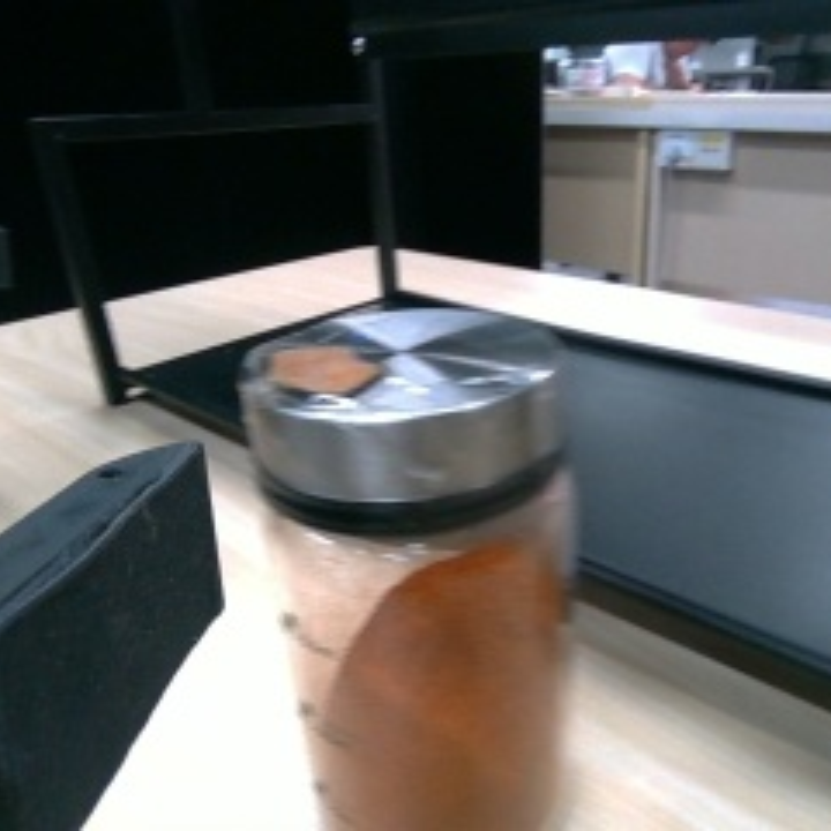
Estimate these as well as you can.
(1) Is the silver lid's width under 1 cm?
a: Yes
b: No
Solution: b
(2) What's the camera's distance to the silver lid?
a: 2.8 cm
b: 13.0 cm
c: 6.0 cm
d: 1.3 cm
Solution: c
